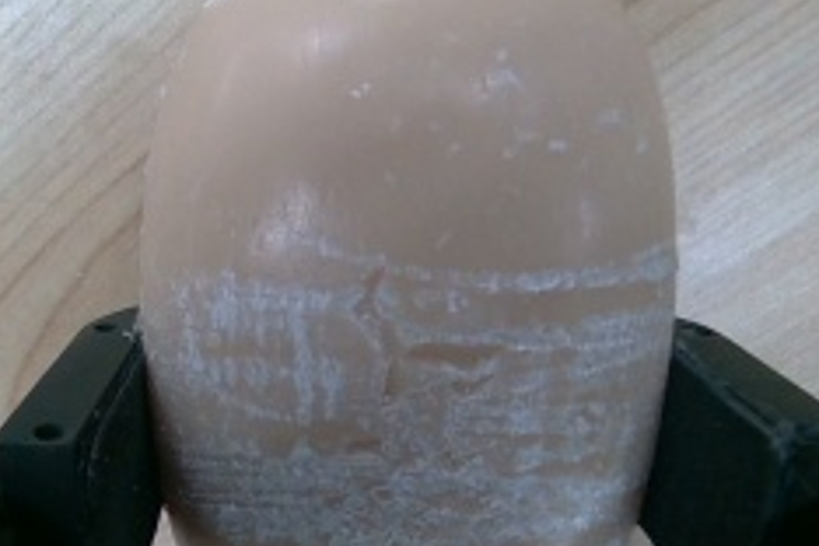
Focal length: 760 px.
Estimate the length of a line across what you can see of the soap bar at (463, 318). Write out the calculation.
Real size ≈ 5.0 cm
Edges: (141, 318), (670, 318)
Apparent size = 670 - 141 = 529 px
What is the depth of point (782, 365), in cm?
11.9
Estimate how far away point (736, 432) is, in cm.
6.9
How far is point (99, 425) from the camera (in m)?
0.07
